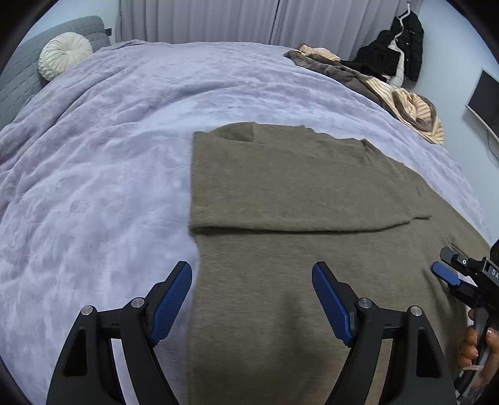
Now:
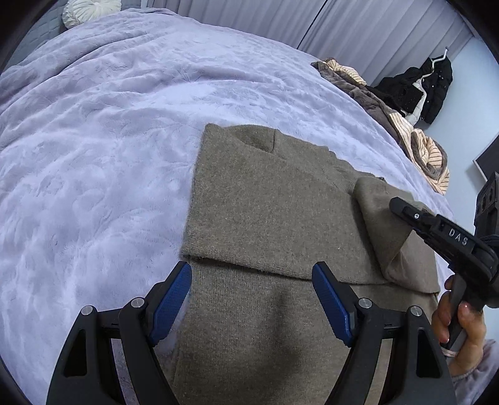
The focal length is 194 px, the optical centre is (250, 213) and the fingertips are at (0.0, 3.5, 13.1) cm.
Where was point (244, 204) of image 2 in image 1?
[233, 184]
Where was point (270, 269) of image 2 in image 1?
[259, 226]
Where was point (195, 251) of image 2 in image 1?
[197, 223]
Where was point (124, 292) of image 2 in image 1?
[149, 267]
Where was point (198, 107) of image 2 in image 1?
[185, 122]
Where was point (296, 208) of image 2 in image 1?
[279, 179]
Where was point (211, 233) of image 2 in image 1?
[209, 209]
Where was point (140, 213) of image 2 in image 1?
[155, 208]
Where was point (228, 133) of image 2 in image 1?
[212, 135]
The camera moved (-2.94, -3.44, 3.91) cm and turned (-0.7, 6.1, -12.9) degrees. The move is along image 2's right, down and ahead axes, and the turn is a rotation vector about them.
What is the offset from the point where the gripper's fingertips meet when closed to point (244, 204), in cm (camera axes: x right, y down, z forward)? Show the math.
Match in image 1: (233, 184)
Lens distortion: small
Corrected for the turn = (233, 184) rotated by (0.7, -6.1, 12.9) degrees = (219, 176)
Shift in y = 176 - 204 = -28 px
Pixels from centre = 176 - 213 = -37 px
Depth = (focal length * move down - pixels from centre * move ahead) / shift = (194 * (-3.44) - (-37) * 3.91) / (-28) = (-667.36 - (-144.67)) / (-28) = -522.69 / (-28) = 18.7 cm
Right of the camera = (x - centre x) * depth / focal length = (244 - 250) * 18.7 / 194 = -0.6 cm
Down from the camera = (y - centre y) * depth / focal length = (204 - 213) * 18.7 / 194 = -0.9 cm
Offset = (right, down, depth) - fingertips = (-0.6, -0.9, 18.7) - (0.0, 3.5, 13.1) = (-0.6, -4.4, 5.6) cm
Would the fingertips close on that exact spot? no
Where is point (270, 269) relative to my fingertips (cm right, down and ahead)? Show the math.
Match in image 1: (259, 226)
Lens distortion: small
Corrected for the turn = (259, 226) rotated by (0.7, -6.1, 12.9) degrees = (236, 223)
Shift in y = 223 - 269 = -46 px
Pixels from centre = 223 - 213 = 10 px
Depth = (focal length * move down - pixels from centre * move ahead) / shift = (194 * (-3.44) - 10 * 3.91) / (-46) = (-667.36 - 39.1) / (-46) = -706.46 / (-46) = 15.4 cm
Right of the camera: about 1.6 cm
Down from the camera: about 4.6 cm
Offset = (right, down, depth) - fingertips = (1.6, 4.6, 15.4) - (0.0, 3.5, 13.1) = (1.6, 1.1, 2.3) cm
Would the fingertips close on that exact spot? no
